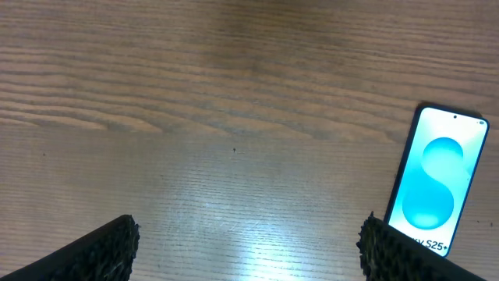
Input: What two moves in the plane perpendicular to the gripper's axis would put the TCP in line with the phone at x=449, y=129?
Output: Right: 20.8 cm; down: 3.3 cm.
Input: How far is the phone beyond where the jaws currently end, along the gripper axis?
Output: Around 17.1 cm.
